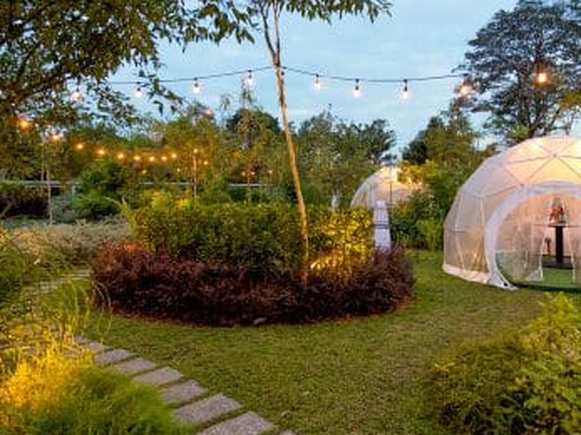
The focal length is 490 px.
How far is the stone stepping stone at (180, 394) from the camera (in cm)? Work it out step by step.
Opposite edges: (165, 402), (206, 388)
Actual size ≈ 35.2 cm
Size in pixels = √((206 - 165)² + (402 - 388)²) = 43 px
Distance = focal length · actual size / size in pixels = 490 · 35.2 / 43 = 401.1 cm
